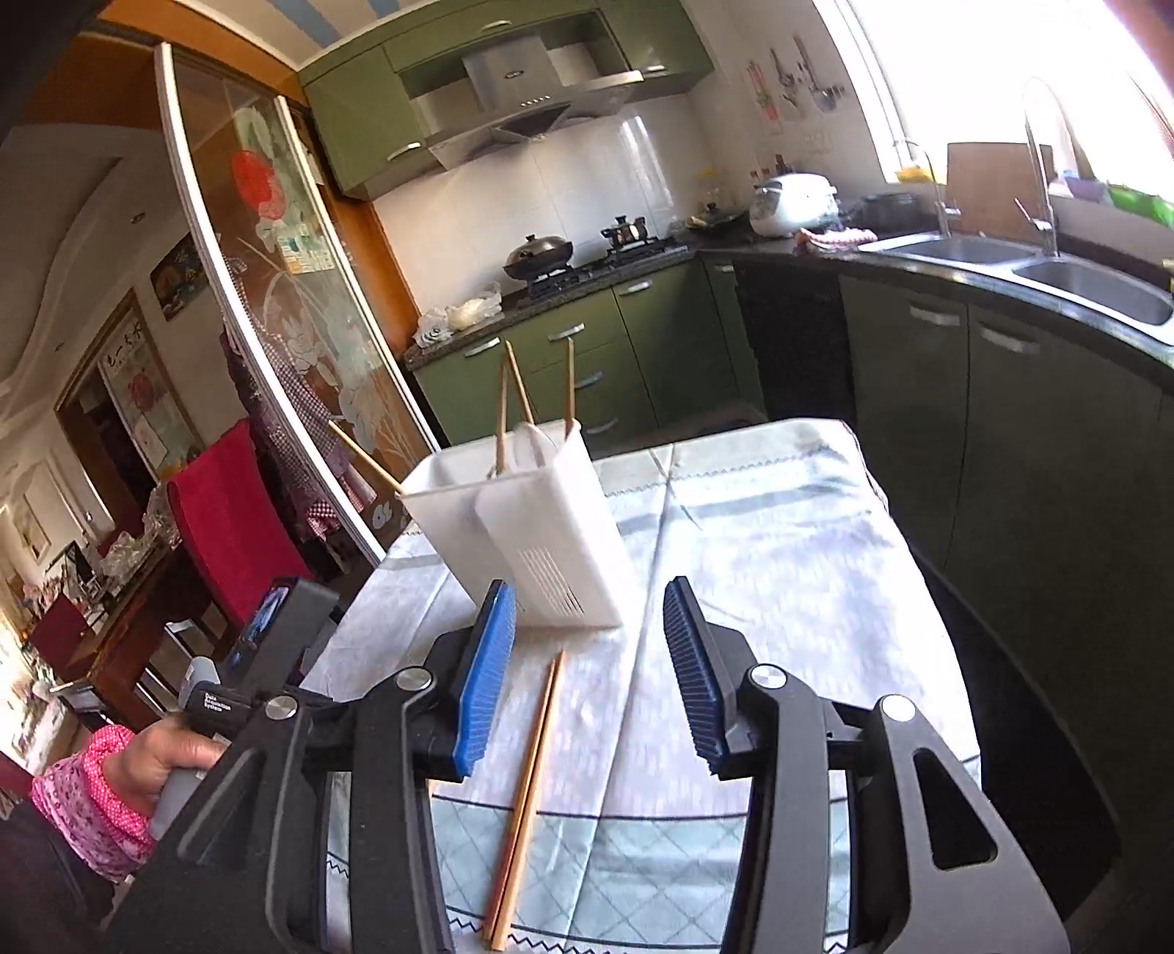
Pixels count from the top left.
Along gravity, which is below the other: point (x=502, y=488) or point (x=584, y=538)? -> point (x=584, y=538)
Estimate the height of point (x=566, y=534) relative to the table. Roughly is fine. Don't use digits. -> eleven centimetres
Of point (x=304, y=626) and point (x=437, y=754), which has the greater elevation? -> point (x=437, y=754)
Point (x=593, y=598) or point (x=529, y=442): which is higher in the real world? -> point (x=529, y=442)
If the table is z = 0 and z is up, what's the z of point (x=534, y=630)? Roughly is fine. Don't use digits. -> zero centimetres
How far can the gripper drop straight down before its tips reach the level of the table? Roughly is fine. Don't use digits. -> eighteen centimetres
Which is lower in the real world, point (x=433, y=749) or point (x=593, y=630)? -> point (x=593, y=630)
